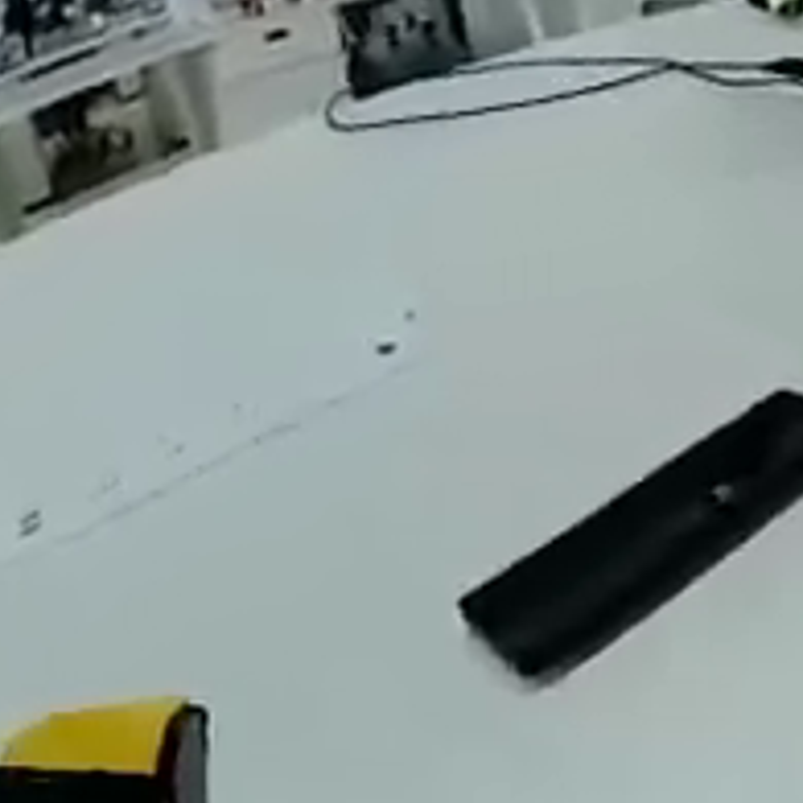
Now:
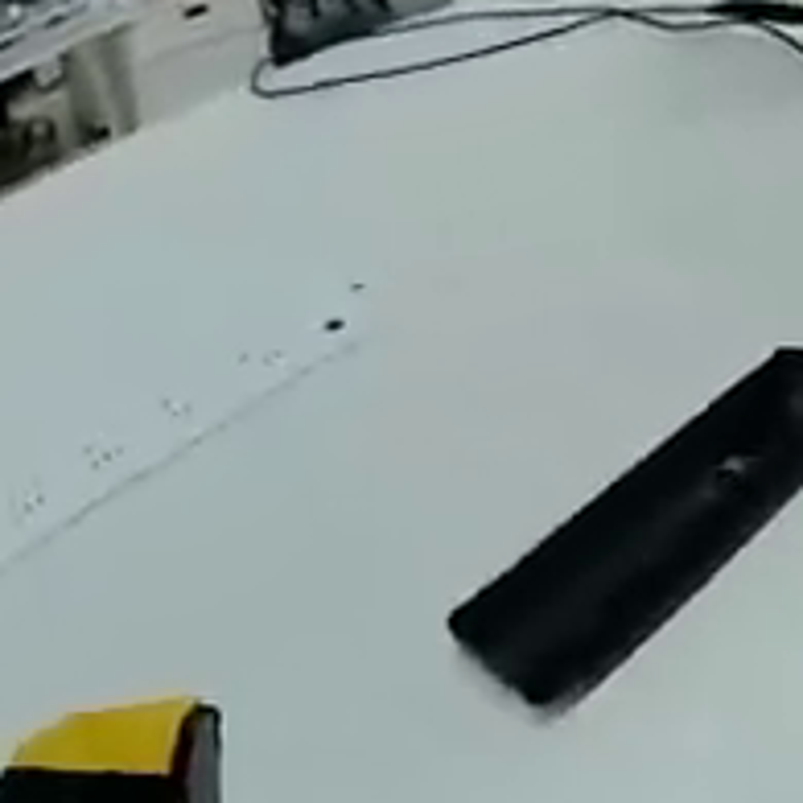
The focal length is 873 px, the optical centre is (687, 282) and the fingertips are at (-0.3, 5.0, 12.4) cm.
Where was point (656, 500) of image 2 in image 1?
[649, 517]
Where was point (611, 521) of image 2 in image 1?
[611, 531]
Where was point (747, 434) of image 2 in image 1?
[738, 464]
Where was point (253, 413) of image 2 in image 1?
[315, 419]
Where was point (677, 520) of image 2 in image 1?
[667, 535]
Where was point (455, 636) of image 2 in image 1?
[465, 617]
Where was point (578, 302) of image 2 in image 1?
[608, 340]
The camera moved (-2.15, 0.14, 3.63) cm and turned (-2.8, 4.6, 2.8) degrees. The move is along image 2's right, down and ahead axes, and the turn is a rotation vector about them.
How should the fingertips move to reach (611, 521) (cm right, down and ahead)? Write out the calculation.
Match in image 1: (611, 531)
Lens distortion: small
Corrected for the turn = (611, 531) rotated by (2.8, -4.6, -2.8) degrees = (552, 493)
Disparity in x = 552 − 611 = -59 px
Pixels from centre = 552 − 687 = -135 px
Depth = (focal length × move right − pixels from centre × move ahead) ÷ disparity = (873 × (-2.15) − (-135) × 3.63) ÷ (-59) = (-1876.95 − (-490.05)) ÷ (-59) = -1386.9 ÷ (-59) = 23.5 cm
Right of the camera = (x − centre x) × depth ÷ focal length = (611 − 687) × 23.5 ÷ 873 = -2.0 cm
Down from the camera = (y − centre y) × depth ÷ focal length = (521 − 282) × 23.5 ÷ 873 = 6.4 cm
From the fingertips = (right, down, depth) − fingertips = (-2.0, 6.4, 23.5) − (-0.3, 5.0, 12.4) = (-1.7, 1.4, 11.1) cm
Would the fingertips close on that exact spot? no
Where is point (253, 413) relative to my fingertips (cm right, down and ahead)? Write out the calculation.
Match in image 1: (315, 419)
Lens distortion: too large to triangulate
Depth by eye ≈ 32.2 cm
Right of the camera ≈ -17.7 cm
Down from the camera ≈ 5.3 cm
From the fingertips = (right, down, depth) − fingertips = (-17.7, 5.3, 32.2) − (-0.3, 5.0, 12.4) = (-17.4, 0.3, 19.8) cm
Would the fingertips close on that exact spot? no
